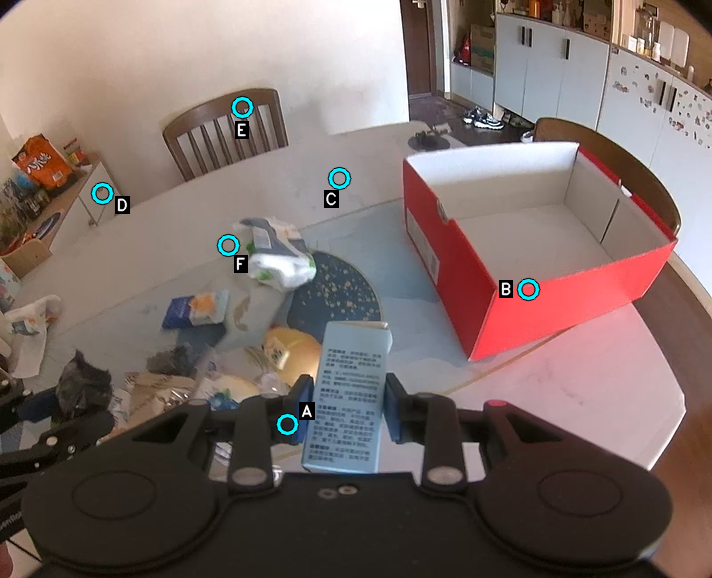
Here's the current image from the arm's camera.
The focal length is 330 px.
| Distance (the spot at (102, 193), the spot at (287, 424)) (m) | 1.290 |
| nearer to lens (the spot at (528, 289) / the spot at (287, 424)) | spot at (287, 424) |
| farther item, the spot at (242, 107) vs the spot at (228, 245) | spot at (242, 107) |
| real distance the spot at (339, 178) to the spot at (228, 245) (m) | 0.217 |
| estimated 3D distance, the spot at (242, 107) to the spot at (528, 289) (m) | 1.188 |
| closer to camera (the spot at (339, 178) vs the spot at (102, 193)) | spot at (339, 178) |
